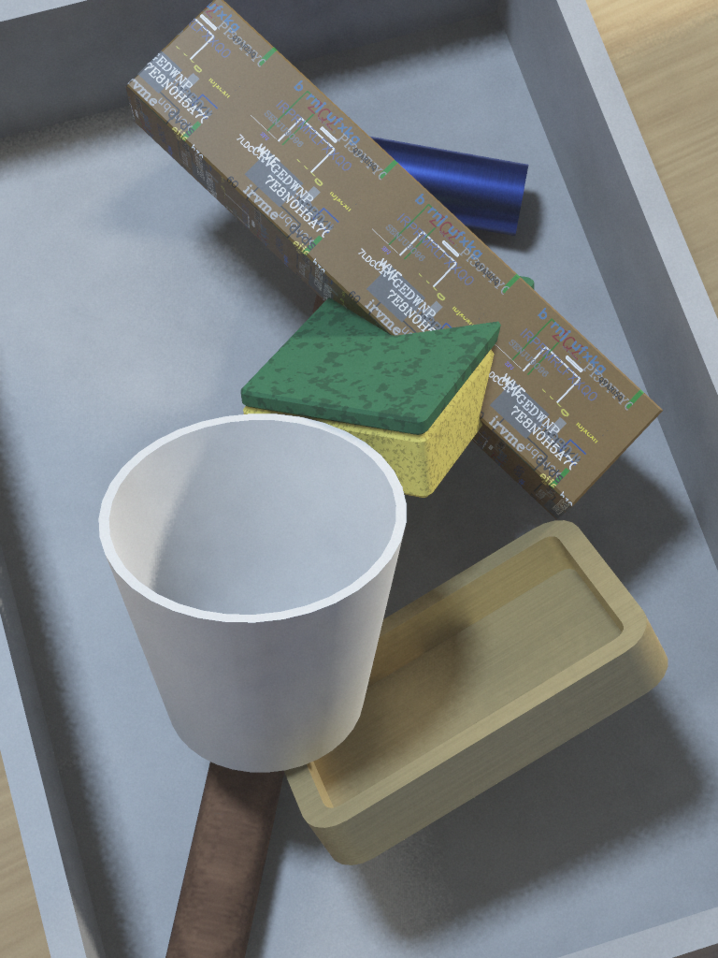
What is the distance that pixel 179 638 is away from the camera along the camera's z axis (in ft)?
1.750

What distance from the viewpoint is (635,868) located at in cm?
63.3

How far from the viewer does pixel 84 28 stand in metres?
0.682

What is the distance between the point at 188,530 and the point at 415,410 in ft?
0.271

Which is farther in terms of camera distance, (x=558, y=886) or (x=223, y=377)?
(x=223, y=377)

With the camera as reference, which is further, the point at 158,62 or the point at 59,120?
the point at 59,120

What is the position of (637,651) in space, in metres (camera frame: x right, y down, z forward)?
(0.083, 0.051, 0.562)

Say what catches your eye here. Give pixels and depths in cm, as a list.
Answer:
- tray [480, 689]: 60.0 cm
- box [383, 247]: 62.0 cm

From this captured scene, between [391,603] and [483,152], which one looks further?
[483,152]

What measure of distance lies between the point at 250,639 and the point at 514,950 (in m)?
0.168

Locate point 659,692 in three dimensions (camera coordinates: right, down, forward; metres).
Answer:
(0.104, 0.074, 0.654)

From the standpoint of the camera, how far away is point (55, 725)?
0.647m

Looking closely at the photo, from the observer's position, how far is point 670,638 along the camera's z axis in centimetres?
66.1

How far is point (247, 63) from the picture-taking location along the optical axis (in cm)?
62.7

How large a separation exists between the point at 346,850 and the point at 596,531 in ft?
0.550

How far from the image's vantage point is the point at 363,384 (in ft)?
1.937

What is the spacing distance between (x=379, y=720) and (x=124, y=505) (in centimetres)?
11.3

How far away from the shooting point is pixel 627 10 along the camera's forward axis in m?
0.758
